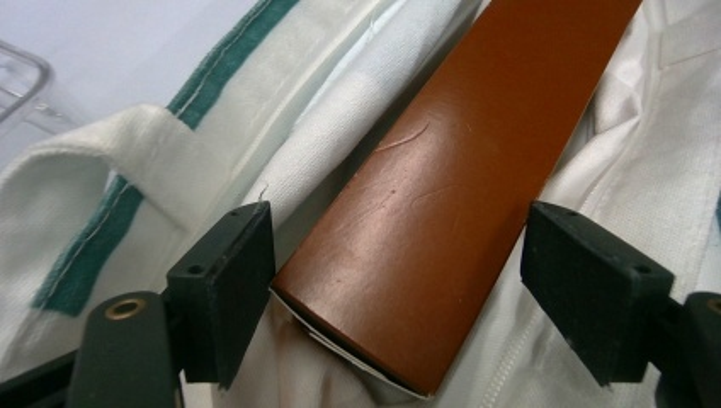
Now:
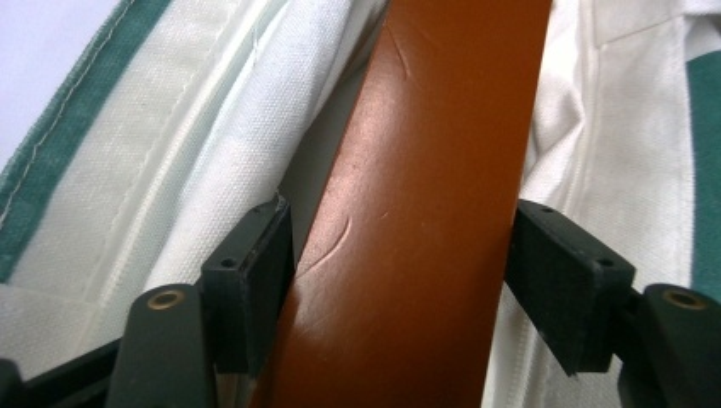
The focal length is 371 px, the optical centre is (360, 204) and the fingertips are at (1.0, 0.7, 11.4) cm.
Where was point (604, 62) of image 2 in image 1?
[665, 78]
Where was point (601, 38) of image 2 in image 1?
[664, 61]
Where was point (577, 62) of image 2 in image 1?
[641, 77]
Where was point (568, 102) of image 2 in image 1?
[629, 103]
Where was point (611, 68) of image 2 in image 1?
[671, 84]
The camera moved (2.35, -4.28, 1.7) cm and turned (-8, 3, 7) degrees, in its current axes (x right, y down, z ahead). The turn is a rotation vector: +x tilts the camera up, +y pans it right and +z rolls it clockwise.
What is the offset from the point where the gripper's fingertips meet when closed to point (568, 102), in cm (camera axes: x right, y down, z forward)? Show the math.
Match in image 1: (629, 103)
Lens distortion: small
Without the rotation = (629, 103) rotated by (8, -3, -7) degrees = (597, 17)
Disparity in y = 17 - 102 = -85 px
Pixels from centre = 17 - 204 = -187 px
Depth = (focal length * move down - pixels from centre * move ahead) / disparity = (371 * (-4.28) - (-187) * 1.7) / (-85) = (-1587.88 - (-317.9)) / (-85) = -1269.98 / (-85) = 14.9 cm
Right of the camera = (x - centre x) * depth / focal length = (568 - 360) * 14.9 / 371 = 8.4 cm
Down from the camera = (y - centre y) * depth / focal length = (102 - 204) * 14.9 / 371 = -4.1 cm
From the fingertips = (right, down, depth) - fingertips = (8.4, -4.1, 14.9) - (1.0, 0.7, 11.4) = (7.4, -4.8, 3.5) cm
Is that point where the fingertips would close? no
